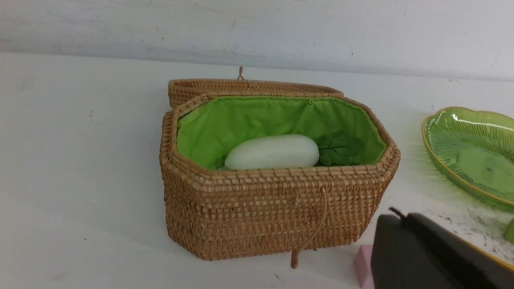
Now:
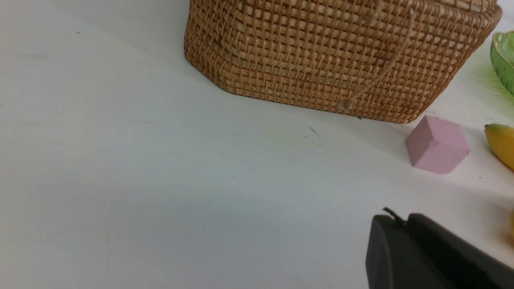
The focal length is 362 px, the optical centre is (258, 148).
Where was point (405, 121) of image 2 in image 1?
[352, 242]
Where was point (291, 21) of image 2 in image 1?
[239, 214]
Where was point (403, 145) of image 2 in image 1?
[351, 266]
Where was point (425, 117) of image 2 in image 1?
[361, 247]
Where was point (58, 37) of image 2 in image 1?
[71, 248]
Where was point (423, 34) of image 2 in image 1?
[338, 197]
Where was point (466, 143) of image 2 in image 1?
hidden
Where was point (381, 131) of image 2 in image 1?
[332, 257]
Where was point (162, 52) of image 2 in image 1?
[151, 235]
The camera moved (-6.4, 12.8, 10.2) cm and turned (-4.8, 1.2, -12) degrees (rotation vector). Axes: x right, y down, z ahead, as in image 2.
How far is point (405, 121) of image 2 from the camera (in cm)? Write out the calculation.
In image 1: (352, 242)
Lens distortion: small
Without the rotation = (352, 242) rotated by (4.8, -1.2, 12) degrees = (324, 226)
Shift in y = 226 − 121 = 105 px
Pixels from centre = 226 − 148 = 78 px
Depth = (focal length × move down − pixels from centre × move ahead) ÷ shift = (362 × 12.8 − 78 × 10.2) ÷ 105 = (4633.6 − 795.6) ÷ 105 = 3838 ÷ 105 = 36.6 cm
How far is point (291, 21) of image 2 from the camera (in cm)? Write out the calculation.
In image 1: (239, 214)
Lens distortion: small
Without the rotation = (239, 214) rotated by (4.8, -1.2, 12) degrees = (222, 177)
Shift in y = 177 − 21 = 156 px
Pixels from centre = 177 − 148 = 29 px
Depth = (focal length × move down − pixels from centre × move ahead) ÷ shift = (362 × 12.8 − 29 × 10.2) ÷ 156 = (4633.6 − 295.8) ÷ 156 = 4337.8 ÷ 156 = 27.8 cm
